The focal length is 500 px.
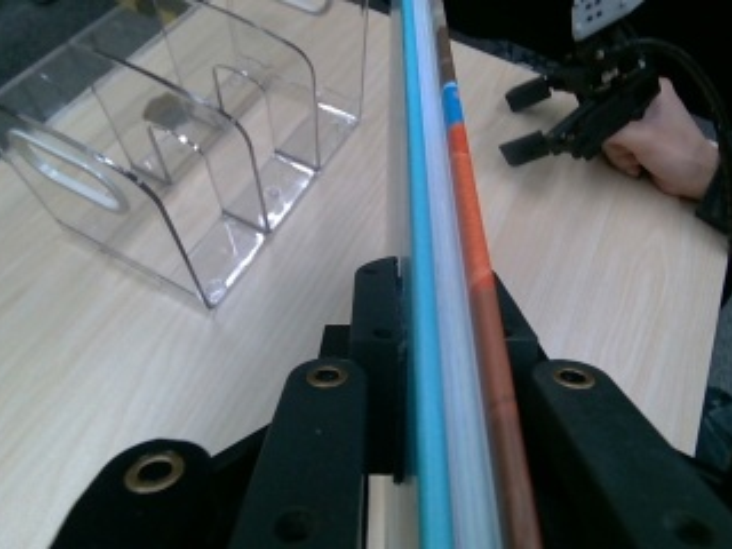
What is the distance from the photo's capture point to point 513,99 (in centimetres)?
48.4

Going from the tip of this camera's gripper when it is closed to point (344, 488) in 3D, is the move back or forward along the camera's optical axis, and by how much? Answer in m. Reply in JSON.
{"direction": "back", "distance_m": 0.058}

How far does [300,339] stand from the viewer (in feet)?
1.210

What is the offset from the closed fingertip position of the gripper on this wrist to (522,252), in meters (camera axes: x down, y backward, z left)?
(-0.026, -0.305, -0.120)

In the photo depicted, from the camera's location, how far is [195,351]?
1.183 ft

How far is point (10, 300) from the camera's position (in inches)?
14.66

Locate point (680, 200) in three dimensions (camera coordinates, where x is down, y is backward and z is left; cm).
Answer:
(-7.0, -45.5, -29.5)

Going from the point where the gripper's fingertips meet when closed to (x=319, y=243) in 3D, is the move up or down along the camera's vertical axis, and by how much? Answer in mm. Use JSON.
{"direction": "up", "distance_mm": 33}

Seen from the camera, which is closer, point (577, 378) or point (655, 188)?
point (577, 378)

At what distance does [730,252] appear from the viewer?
420 millimetres

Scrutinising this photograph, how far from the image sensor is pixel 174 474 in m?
0.061

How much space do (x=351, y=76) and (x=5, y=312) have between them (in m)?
0.333

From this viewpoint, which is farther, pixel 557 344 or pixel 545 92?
pixel 545 92

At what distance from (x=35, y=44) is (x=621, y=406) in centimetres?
179.9

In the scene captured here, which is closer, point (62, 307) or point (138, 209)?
point (138, 209)

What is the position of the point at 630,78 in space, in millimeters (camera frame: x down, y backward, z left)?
(-154, -383, -208)

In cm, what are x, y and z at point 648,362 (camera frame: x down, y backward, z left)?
(6.7, -37.2, -21.6)

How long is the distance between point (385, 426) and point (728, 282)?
46.6cm

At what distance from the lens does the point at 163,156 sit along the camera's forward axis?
17.57 inches

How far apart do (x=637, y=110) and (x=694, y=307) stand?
6.59 inches

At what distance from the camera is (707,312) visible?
396 millimetres

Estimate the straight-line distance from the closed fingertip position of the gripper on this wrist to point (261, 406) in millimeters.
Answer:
259

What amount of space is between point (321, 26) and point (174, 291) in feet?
0.821

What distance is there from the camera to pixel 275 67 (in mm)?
384

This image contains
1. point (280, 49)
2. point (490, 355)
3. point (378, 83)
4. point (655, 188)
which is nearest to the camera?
point (490, 355)

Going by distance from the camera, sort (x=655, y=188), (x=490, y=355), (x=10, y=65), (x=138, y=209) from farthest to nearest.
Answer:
(x=10, y=65) > (x=655, y=188) > (x=138, y=209) > (x=490, y=355)

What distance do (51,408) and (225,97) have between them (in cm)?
31.2
